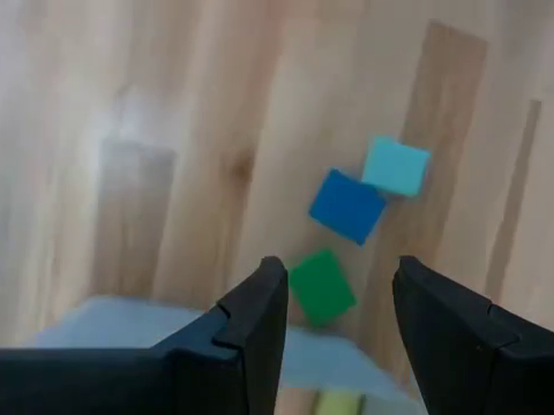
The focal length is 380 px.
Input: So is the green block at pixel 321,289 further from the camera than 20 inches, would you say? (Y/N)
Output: N.
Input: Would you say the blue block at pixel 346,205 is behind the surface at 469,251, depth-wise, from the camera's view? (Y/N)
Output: N.
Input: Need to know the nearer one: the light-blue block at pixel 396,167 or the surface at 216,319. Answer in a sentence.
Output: Measured from the camera, the closer of the light-blue block at pixel 396,167 and the surface at 216,319 is the surface at 216,319.
